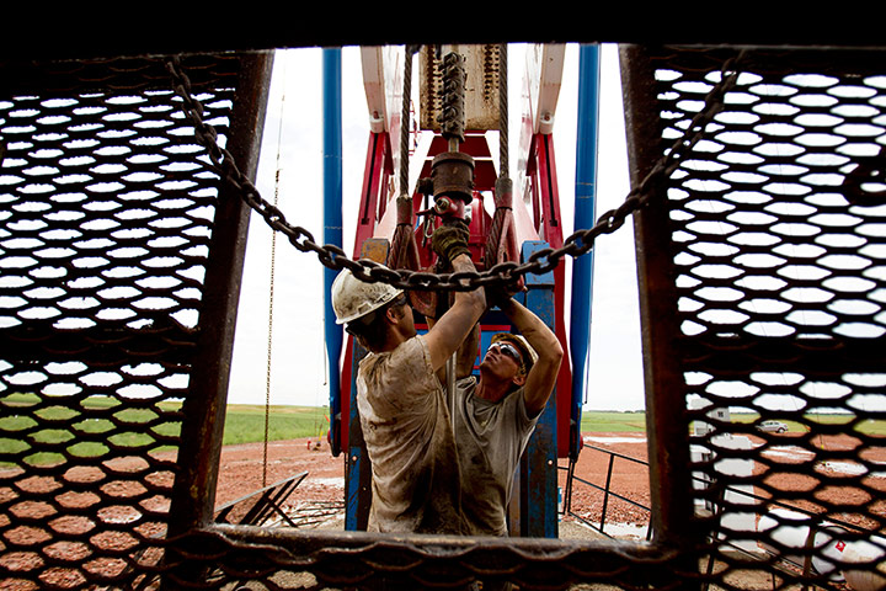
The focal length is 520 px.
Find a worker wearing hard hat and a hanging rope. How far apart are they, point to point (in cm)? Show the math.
Worker wearing hard hat: at (409, 395), depth ≈ 185.3 cm
Hanging rope: at (270, 309), depth ≈ 438.6 cm
Offset across the image ≈ 134.7 cm
Depth offset = 438.6 − 185.3 = 253.3 cm
Distance = √(offset across the image² + depth offset²) = √(134.7² + 253.3²) = 286.9 cm
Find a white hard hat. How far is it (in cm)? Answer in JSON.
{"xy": [358, 297], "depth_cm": 194.0}
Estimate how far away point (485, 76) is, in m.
5.386
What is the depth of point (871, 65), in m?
1.563
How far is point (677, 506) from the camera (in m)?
1.391
